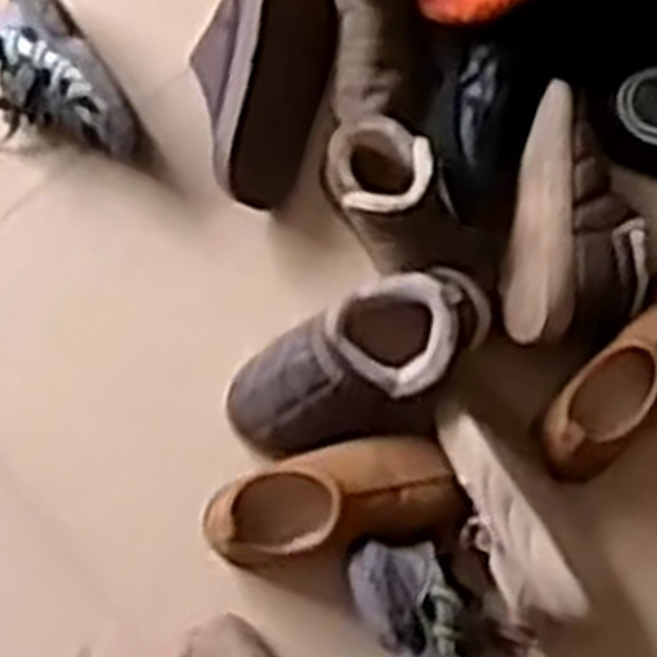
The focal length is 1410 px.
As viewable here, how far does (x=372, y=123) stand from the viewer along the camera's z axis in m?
1.378

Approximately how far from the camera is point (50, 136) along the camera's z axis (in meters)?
1.520

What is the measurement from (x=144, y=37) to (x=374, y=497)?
819 millimetres

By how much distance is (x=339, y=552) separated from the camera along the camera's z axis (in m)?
1.337

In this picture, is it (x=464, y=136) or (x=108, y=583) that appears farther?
(x=108, y=583)

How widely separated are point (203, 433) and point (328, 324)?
0.898 ft

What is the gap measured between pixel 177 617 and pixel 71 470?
19.8cm

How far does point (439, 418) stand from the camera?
139.1cm

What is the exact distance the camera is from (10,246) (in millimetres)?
1523

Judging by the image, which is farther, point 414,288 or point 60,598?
point 60,598

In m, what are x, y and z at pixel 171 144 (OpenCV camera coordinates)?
(-0.163, -0.191, 1.472)

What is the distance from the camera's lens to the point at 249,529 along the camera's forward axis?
1.342 metres

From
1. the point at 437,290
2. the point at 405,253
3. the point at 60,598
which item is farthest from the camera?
the point at 60,598

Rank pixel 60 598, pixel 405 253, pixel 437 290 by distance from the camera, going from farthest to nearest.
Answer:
pixel 60 598
pixel 405 253
pixel 437 290

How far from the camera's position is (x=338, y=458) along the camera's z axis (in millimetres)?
1374

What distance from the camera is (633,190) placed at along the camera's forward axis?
146.3cm

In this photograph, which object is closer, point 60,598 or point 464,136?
point 464,136

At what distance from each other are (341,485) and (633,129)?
481mm

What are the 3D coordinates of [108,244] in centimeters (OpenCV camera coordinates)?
(-23.4, -9.0, 152.0)

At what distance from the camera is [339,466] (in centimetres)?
137.2

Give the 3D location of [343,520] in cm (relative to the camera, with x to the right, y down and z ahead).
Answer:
(1.5, 17.9, 132.7)

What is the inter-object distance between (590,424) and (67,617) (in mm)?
640

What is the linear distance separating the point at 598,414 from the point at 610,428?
0.019 m
